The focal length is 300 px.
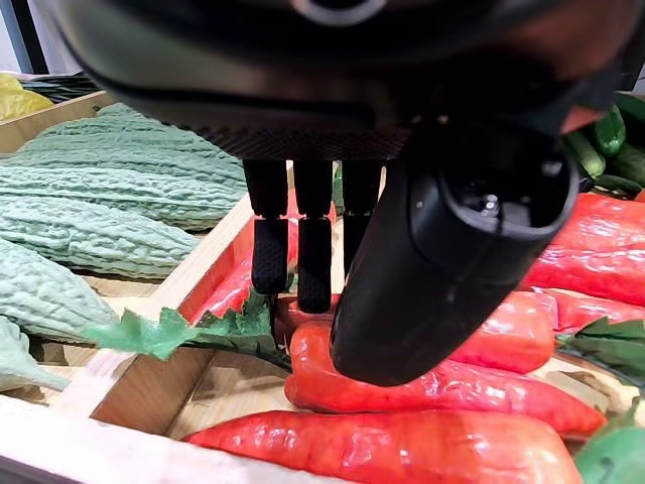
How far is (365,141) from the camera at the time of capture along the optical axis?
0.226 feet

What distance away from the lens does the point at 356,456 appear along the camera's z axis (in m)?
0.09

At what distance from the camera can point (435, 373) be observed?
11.9cm

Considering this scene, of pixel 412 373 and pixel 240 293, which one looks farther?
pixel 240 293

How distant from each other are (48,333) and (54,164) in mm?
188

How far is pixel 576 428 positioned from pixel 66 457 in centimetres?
16.7

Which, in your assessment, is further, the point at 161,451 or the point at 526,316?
the point at 526,316

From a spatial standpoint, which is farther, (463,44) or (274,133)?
(274,133)

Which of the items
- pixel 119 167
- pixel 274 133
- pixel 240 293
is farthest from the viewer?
pixel 119 167

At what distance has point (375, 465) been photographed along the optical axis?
89 millimetres

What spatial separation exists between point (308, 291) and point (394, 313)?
68mm

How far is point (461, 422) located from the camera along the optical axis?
3.84 inches

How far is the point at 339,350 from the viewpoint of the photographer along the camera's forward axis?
78mm

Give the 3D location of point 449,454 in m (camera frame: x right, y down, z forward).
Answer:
(0.032, 0.058, 0.089)

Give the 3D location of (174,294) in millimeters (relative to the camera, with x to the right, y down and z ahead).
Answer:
(-71, 18, 132)

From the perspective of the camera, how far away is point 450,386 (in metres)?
0.12

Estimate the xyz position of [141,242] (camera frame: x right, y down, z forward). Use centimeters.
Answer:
(-11.9, -0.6, 18.5)

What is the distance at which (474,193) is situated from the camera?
0.05m

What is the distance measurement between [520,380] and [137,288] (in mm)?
215

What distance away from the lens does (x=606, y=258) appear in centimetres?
17.6

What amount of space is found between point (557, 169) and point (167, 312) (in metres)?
0.12

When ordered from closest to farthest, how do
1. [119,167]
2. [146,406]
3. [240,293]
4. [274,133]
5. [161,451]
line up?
[274,133] → [161,451] → [146,406] → [240,293] → [119,167]

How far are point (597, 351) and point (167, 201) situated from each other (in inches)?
10.65
